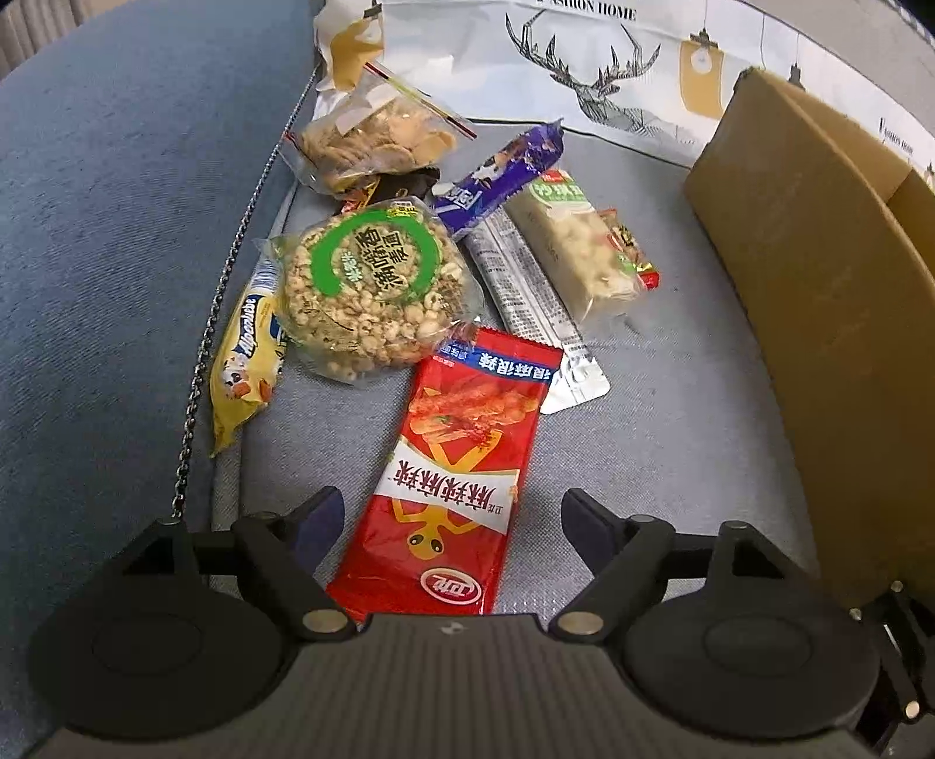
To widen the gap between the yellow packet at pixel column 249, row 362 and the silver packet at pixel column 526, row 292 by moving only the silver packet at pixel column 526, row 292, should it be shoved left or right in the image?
Right.

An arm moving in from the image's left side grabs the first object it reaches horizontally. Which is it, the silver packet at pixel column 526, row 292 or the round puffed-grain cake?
The round puffed-grain cake.

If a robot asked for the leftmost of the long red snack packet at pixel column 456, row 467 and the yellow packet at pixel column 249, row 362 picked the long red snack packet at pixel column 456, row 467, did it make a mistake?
Yes.

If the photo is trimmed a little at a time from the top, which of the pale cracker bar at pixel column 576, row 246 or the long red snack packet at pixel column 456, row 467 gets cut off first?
The pale cracker bar.

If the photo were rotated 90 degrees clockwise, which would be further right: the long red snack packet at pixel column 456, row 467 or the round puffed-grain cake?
The round puffed-grain cake.

